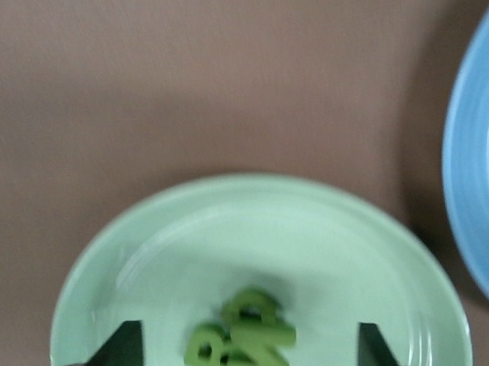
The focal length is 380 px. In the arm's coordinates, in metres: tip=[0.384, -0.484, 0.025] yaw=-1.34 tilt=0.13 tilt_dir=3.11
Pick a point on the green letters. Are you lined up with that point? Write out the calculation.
Green letters: at (242, 341)
Going straight down, the gripper lands at: (254, 322)
Error right in the image: about -0.006 m
Error up in the image: about -0.010 m
Image right, in the arm's axes = (cos(yaw), sin(yaw)) = (cos(-1.34), sin(-1.34)) = (0.229, -0.973)
Image up, in the arm's axes = (-sin(yaw), cos(yaw)) = (0.973, 0.229)
Move = error right * image right + error up * image up = -0.006 * (0.229, -0.973) + (-0.010) * (0.973, 0.229) = (-0.011, 0.004) m
New position = tip + move = (0.384, -0.484) + (-0.011, 0.004) = (0.373, -0.480) m
Distance to move = sqrt((-0.011)^2 + 0.004^2) = 0.012 m
Lined up (within 0.02 m)? 0.012 < 0.02, so yes
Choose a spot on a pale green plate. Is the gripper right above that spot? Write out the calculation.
Pale green plate: at (155, 256)
Going straight down, the gripper lands at: (254, 322)
Error right in the image: about -0.048 m
Error up in the image: about 0.031 m
Image right, in the arm's axes = (cos(yaw), sin(yaw)) = (cos(-1.34), sin(-1.34)) = (0.229, -0.973)
Image up, in the arm's axes = (-sin(yaw), cos(yaw)) = (0.973, 0.229)
Move = error right * image right + error up * image up = -0.048 * (0.229, -0.973) + 0.031 * (0.973, 0.229) = (0.019, 0.054) m
New position = tip + move = (0.384, -0.484) + (0.019, 0.054) = (0.403, -0.430) m
Distance to move = sqrt(0.019^2 + 0.054^2) = 0.057 m
Lined up (within 0.02 m)? 0.057 >= 0.02, so no
